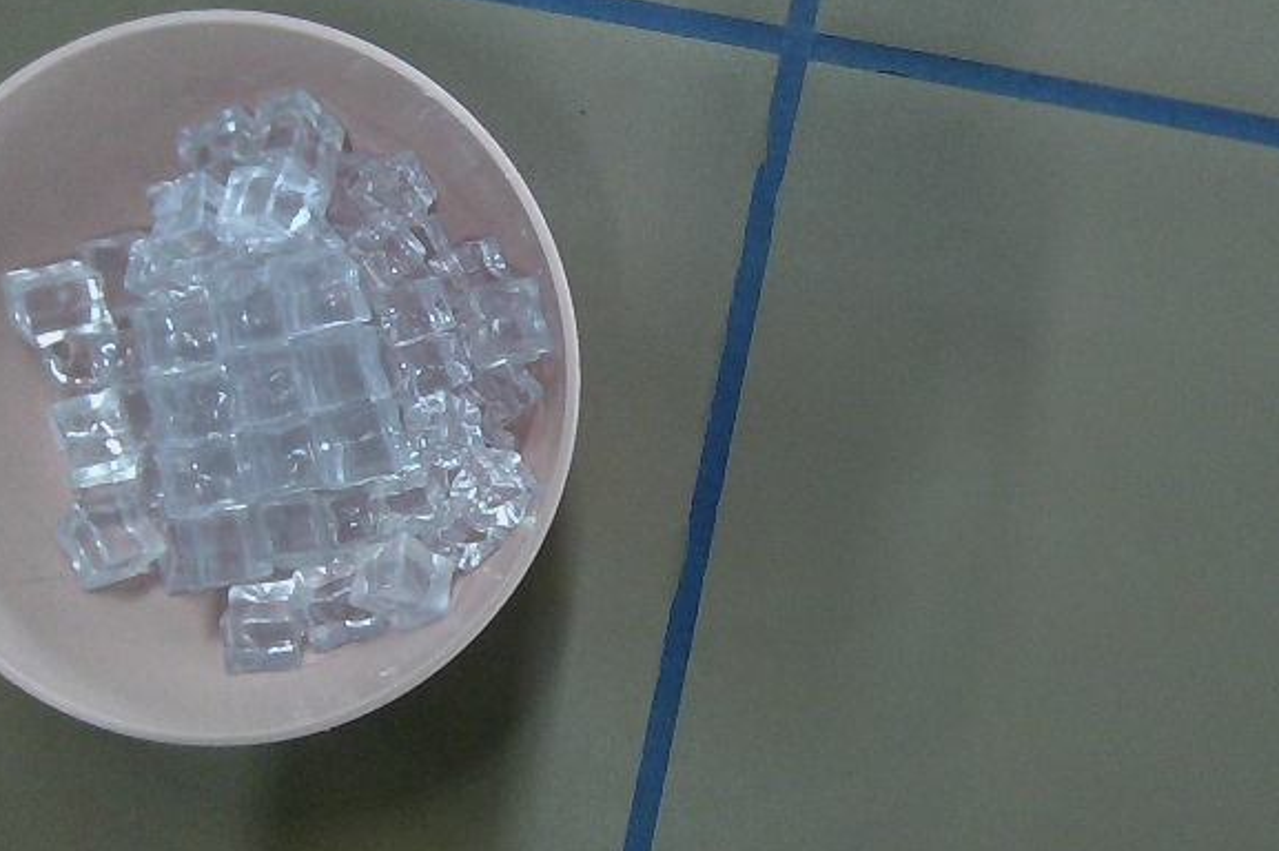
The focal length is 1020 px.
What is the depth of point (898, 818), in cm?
37.3
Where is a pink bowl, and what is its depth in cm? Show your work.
Position in the image: (56, 154)
Edges: (265, 14), (265, 741)
Apparent size = 741 - 14 = 727 px
True size ≈ 19.9 cm
Depth = focal length · true size / apparent size = 1020 · 19.9 / 727 = 27.9 cm
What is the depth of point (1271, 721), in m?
0.37
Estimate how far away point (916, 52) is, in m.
0.37
